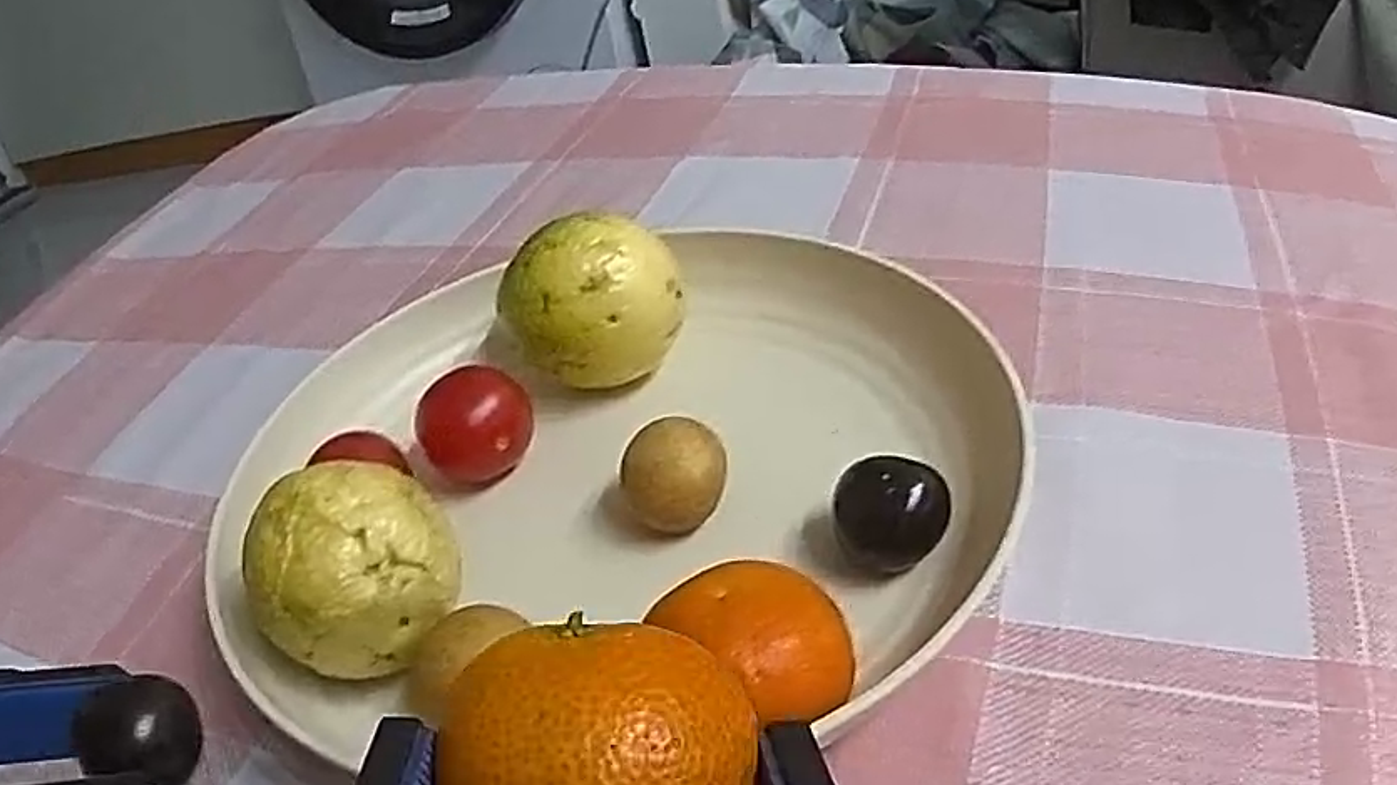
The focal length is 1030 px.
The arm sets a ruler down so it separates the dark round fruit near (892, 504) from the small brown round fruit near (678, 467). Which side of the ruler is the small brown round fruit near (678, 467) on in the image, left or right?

Left

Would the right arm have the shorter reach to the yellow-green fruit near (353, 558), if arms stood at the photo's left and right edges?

No

